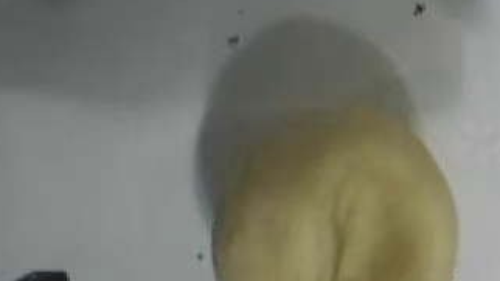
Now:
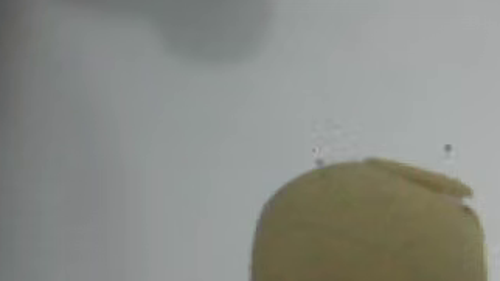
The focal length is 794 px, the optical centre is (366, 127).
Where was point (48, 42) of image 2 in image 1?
out of view
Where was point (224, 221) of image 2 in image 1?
[57, 123]
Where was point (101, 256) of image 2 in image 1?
out of view
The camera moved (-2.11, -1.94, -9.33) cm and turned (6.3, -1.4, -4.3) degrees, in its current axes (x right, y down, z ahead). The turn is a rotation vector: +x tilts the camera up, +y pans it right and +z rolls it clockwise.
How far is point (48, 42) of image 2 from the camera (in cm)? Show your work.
Match in image 1: out of view, so can't triangulate
Depth by eye ≈ 29.7 cm
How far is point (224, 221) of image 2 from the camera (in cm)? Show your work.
Match in image 1: (57, 123)
Lens distortion: small
Without the rotation = (57, 123) rotated by (-6.3, 1.4, 4.3) degrees = (76, 188)
Parallax in x = 76 − 224 = -148 px
Pixels from centre = 76 − 366 = -290 px
Depth = (focal length × move right − pixels from centre × move ahead) / parallax = (794 × (-2.11) − (-290) × (-9.33)) / (-148) = (-1675.34 − 2705.7) / (-148) = -4381.04 / (-148) = 29.6 cm
